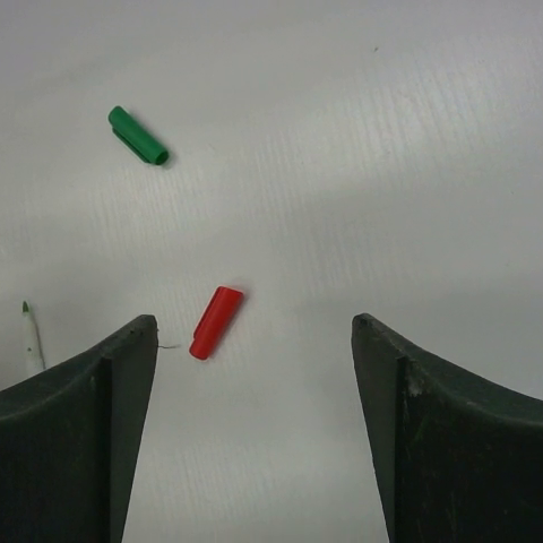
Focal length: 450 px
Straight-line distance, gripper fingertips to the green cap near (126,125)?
About 0.159m.
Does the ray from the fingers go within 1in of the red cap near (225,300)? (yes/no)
No.
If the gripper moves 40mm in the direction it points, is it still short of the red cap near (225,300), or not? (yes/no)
Yes.
